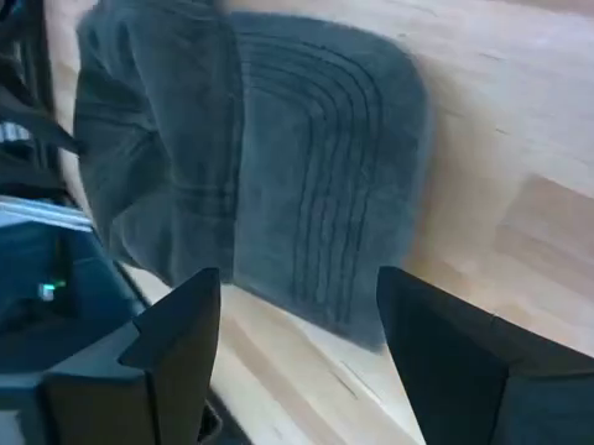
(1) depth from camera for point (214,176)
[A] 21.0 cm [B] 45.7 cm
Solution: [A] 21.0 cm
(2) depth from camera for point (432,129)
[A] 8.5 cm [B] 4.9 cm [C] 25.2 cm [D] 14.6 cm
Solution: [D] 14.6 cm
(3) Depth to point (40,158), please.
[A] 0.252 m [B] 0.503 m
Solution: [B] 0.503 m
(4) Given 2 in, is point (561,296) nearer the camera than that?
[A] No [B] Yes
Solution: [A] No
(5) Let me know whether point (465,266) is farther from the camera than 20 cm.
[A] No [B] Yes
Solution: [A] No
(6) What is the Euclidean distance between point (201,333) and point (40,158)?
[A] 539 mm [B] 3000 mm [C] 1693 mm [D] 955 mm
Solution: [A] 539 mm
